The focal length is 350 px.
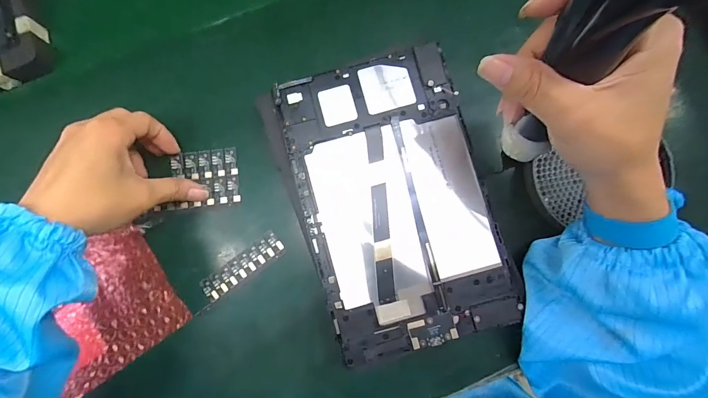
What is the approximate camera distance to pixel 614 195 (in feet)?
0.689

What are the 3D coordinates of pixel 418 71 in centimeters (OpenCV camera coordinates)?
(5.5, -10.8, 29.8)

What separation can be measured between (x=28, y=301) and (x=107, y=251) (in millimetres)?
129

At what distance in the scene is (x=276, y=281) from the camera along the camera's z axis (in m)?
0.309

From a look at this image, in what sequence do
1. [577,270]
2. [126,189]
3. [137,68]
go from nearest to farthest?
[577,270], [126,189], [137,68]

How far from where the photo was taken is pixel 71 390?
0.301 meters

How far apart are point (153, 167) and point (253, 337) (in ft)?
0.582

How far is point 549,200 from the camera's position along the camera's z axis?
11.85 inches

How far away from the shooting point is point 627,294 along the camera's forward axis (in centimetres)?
21.4

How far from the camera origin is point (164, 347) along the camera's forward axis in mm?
305

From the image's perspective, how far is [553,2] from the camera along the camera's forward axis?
0.178 m

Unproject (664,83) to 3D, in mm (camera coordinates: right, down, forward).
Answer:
(153, -57, 174)

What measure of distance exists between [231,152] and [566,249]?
284 millimetres

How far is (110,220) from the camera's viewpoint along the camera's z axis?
0.250 metres

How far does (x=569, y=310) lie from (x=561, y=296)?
0.011m

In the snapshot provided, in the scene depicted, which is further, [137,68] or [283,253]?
[137,68]

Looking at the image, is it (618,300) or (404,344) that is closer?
(618,300)

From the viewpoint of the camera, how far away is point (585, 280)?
230 mm

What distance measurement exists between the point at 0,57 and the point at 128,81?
106mm

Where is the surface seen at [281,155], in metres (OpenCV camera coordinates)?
(-0.061, -0.037, 0.296)

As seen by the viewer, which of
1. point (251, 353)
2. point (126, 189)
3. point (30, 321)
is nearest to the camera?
point (30, 321)

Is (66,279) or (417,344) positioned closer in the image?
(66,279)

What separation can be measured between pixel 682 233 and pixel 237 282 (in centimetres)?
32.1
